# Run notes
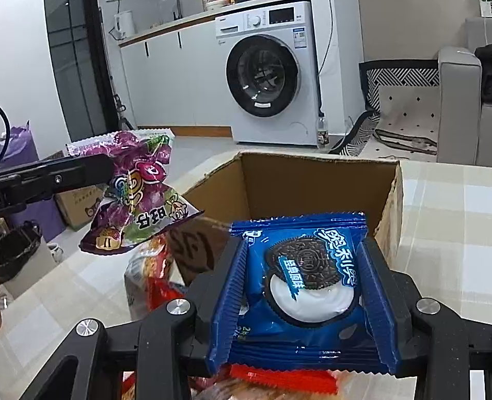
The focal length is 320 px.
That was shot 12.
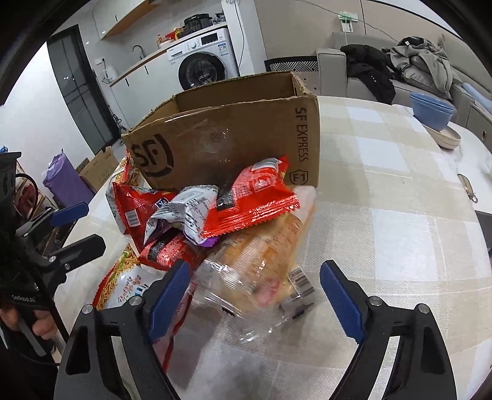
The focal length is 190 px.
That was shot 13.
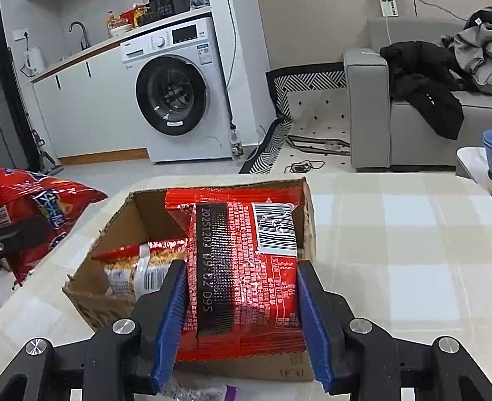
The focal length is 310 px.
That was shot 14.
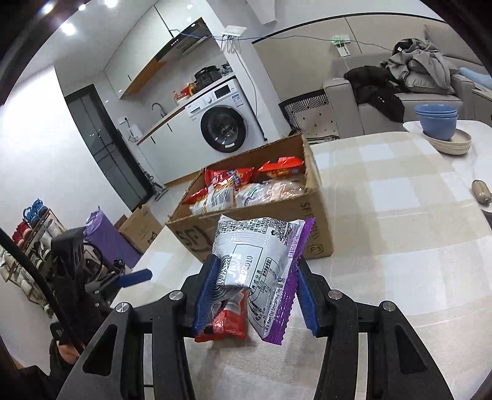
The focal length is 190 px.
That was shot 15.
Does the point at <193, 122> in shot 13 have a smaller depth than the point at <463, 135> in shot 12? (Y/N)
Y
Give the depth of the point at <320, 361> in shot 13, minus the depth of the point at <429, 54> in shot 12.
-1.607 m
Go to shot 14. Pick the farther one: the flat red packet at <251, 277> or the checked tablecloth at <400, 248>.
the checked tablecloth
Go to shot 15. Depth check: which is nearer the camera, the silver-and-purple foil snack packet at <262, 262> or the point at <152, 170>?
the silver-and-purple foil snack packet at <262, 262>
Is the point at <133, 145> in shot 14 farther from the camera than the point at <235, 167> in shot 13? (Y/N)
Y
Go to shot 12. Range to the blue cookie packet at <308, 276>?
0.101 m
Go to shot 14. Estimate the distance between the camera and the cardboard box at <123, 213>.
0.330 m
